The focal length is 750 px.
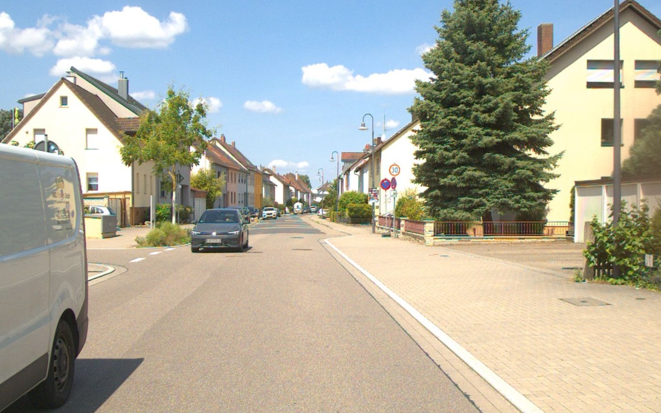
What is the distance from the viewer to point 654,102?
37.0 metres

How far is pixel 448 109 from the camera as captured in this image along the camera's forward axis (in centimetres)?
3101

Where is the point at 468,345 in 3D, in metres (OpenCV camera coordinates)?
(1.56, 1.50, 8.44)

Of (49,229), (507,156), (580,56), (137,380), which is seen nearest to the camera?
(49,229)

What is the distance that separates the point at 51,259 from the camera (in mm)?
5380

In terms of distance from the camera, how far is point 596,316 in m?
10.1

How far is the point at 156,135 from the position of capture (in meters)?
35.0

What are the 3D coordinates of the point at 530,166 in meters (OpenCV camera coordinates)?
(8.24, -1.57, 30.76)

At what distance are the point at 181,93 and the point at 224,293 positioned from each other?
22.3m

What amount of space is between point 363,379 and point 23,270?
3.35 meters

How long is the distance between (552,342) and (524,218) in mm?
26768

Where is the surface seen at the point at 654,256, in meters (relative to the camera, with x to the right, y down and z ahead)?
(5.88, 0.86, 13.49)

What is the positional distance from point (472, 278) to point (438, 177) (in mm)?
16170

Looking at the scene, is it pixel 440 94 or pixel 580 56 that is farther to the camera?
pixel 580 56

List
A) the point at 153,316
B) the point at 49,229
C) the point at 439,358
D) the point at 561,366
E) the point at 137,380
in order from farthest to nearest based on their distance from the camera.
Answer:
the point at 153,316 > the point at 439,358 > the point at 561,366 > the point at 137,380 > the point at 49,229

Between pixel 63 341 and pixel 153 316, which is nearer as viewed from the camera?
pixel 63 341

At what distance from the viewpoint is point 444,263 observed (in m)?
20.2

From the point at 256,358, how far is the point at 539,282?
8508 millimetres

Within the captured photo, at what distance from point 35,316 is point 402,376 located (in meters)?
3.35

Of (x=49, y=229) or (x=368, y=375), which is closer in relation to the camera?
(x=49, y=229)

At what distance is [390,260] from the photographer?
22202mm

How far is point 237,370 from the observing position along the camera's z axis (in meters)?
7.12

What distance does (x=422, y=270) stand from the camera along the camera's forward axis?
720 inches
